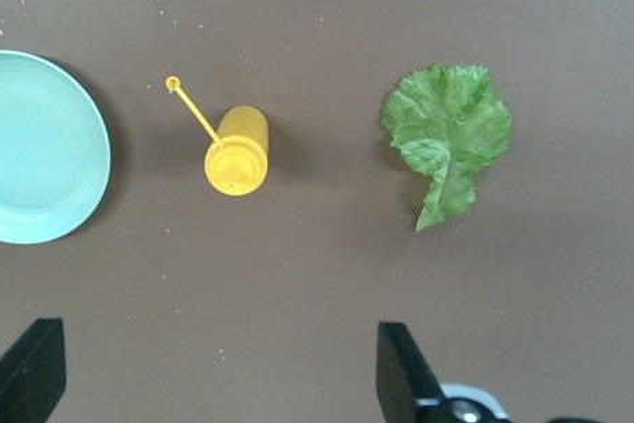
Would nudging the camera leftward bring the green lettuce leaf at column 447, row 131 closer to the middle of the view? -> no
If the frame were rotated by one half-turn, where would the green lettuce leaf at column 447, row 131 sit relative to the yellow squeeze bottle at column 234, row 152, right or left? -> left
